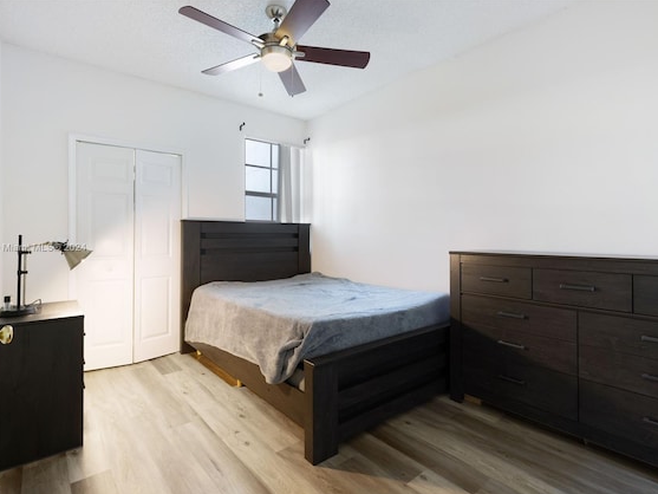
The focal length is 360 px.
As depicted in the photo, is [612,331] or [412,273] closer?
[612,331]

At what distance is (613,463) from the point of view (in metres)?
1.95

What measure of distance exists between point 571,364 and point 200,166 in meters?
3.59

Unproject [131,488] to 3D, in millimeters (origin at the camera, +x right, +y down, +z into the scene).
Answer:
(-953, 1164, 1671)

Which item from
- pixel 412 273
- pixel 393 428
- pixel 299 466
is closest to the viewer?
pixel 299 466

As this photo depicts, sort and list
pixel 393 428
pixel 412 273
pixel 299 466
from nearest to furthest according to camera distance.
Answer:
pixel 299 466 < pixel 393 428 < pixel 412 273

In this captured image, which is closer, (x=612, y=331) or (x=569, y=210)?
(x=612, y=331)

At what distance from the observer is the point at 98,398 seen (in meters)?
2.58

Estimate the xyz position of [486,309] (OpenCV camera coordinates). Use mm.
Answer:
(1059, 421, 2469)

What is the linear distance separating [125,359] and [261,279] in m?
1.57

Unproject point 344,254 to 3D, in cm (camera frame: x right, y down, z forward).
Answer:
(17, 9, 424)

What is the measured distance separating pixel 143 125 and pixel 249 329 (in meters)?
2.35

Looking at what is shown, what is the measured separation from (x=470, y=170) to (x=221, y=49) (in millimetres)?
2305

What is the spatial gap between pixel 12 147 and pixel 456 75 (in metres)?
3.71

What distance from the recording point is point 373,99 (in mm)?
3856

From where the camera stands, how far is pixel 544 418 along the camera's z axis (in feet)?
7.23

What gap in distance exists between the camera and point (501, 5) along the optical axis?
2.48 metres

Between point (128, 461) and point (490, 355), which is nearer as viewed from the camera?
point (128, 461)

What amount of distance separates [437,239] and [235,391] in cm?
215

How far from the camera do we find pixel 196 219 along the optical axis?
3682 millimetres

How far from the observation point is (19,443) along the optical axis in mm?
1795

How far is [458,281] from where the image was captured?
2.62 metres

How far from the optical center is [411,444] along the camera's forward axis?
2.08 meters
